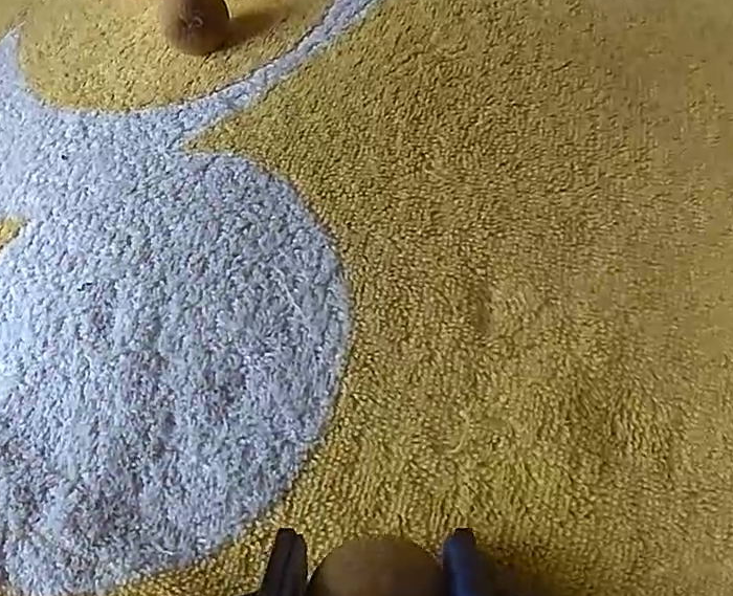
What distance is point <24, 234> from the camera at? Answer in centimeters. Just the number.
20.5
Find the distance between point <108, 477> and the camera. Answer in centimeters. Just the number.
14.9
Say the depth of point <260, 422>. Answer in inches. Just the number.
5.8
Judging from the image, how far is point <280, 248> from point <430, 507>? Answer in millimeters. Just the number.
79
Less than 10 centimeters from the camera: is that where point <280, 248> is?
no
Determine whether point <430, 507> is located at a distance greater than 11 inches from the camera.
no
